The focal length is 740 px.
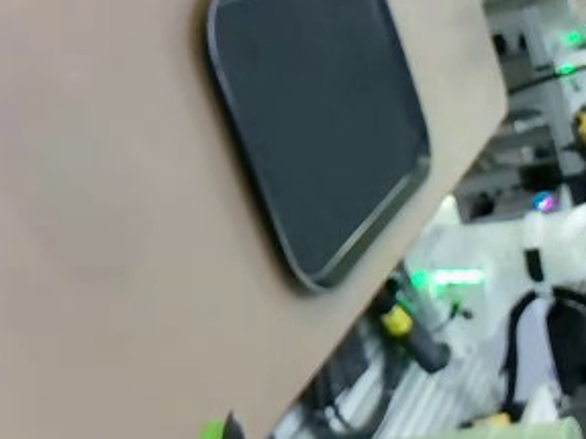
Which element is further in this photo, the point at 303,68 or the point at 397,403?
the point at 397,403

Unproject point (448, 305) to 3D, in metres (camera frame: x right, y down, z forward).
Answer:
(0.225, 0.128, 1.073)

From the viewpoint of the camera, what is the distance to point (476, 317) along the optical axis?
1.090 m

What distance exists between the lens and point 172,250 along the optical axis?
0.472m

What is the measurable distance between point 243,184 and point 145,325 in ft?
0.483

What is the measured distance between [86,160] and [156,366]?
0.130 meters

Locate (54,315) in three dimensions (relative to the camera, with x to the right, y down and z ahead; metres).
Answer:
(-0.129, 0.053, 0.386)

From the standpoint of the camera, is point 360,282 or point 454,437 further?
point 454,437

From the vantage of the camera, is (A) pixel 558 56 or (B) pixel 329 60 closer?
(B) pixel 329 60

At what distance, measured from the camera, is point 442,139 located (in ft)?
2.913

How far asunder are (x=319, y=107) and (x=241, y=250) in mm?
175

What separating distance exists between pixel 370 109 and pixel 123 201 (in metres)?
0.349

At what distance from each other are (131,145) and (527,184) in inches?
99.08

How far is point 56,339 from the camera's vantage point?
38.6cm

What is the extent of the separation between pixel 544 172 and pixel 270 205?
7.599 ft

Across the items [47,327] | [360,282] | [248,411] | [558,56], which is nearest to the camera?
[47,327]

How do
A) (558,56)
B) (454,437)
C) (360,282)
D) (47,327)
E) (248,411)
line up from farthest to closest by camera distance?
(558,56) > (454,437) > (360,282) > (248,411) > (47,327)

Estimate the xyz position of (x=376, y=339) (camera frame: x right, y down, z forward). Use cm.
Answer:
(10.8, 16.0, 97.2)

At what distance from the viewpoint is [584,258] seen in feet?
3.220

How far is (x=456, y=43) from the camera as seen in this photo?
1000 mm

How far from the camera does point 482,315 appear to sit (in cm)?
109.1

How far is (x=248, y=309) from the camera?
52.6cm

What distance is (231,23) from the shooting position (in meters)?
0.557
